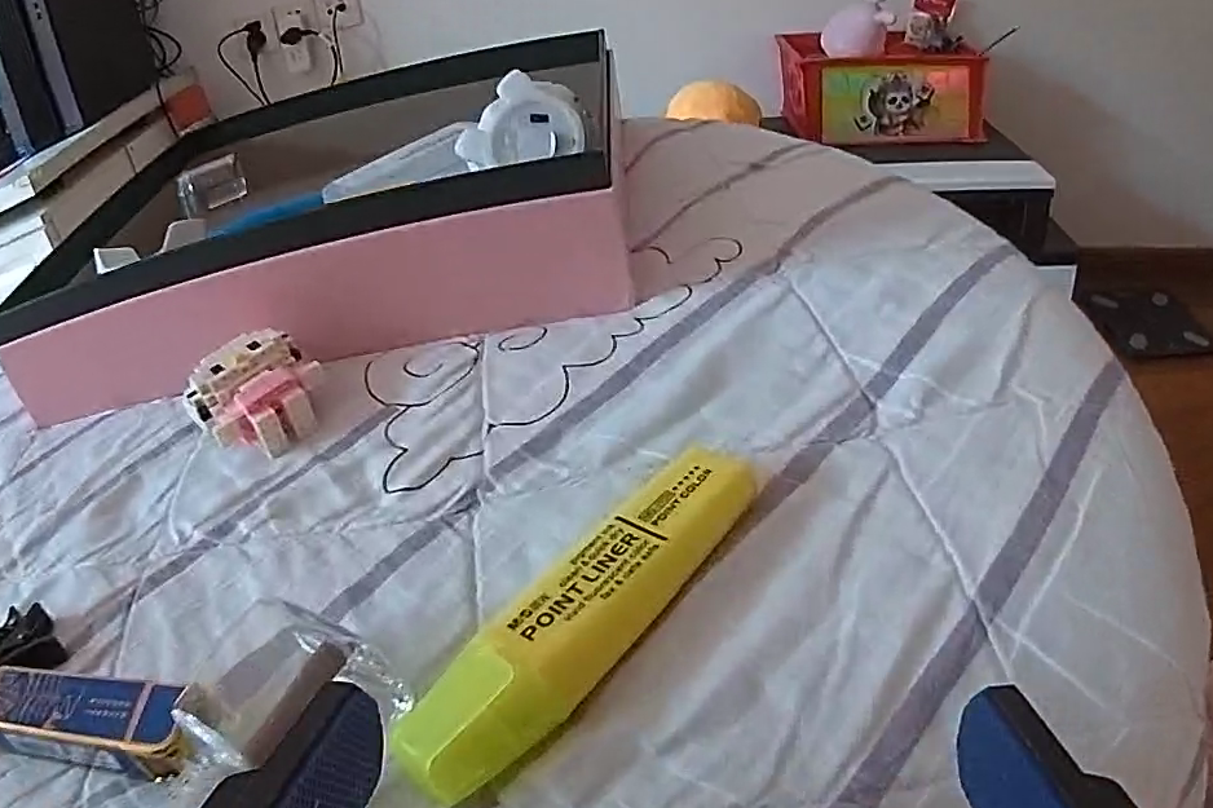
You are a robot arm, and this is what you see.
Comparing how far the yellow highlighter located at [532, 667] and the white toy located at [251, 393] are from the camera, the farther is the white toy.
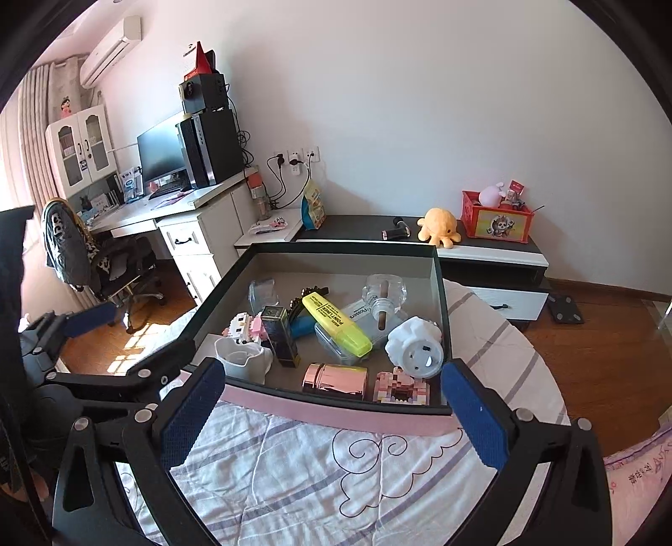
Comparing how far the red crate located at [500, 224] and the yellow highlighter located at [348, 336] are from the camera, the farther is the red crate.
